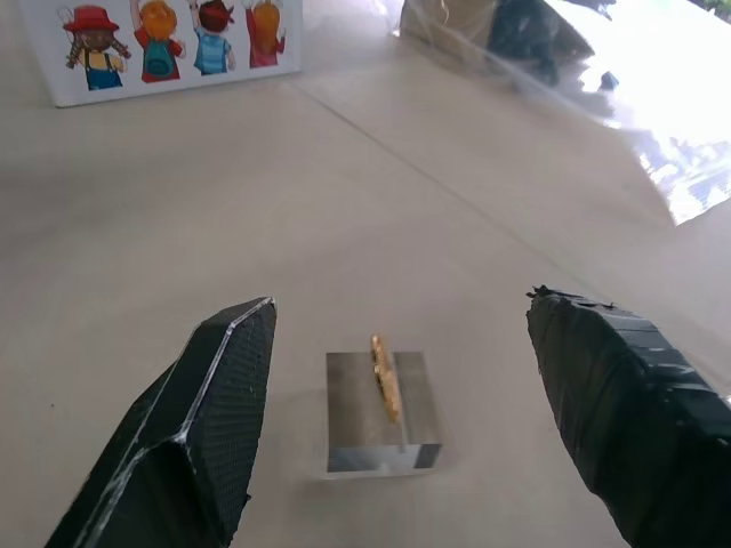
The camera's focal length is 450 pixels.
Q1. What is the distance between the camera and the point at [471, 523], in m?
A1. 0.12 m

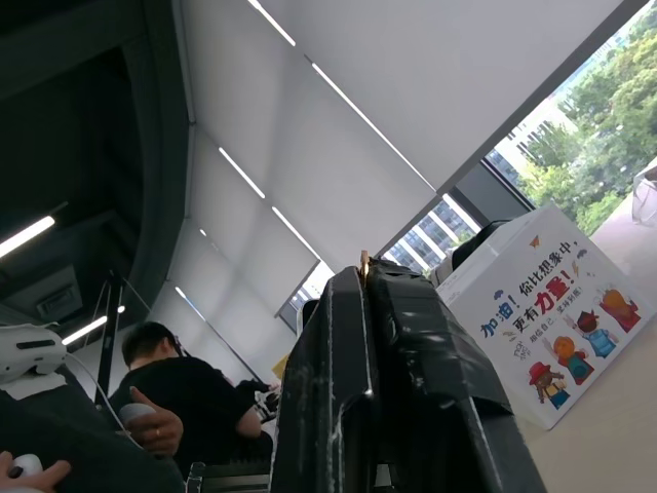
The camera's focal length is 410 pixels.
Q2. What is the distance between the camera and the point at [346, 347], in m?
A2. 0.06 m

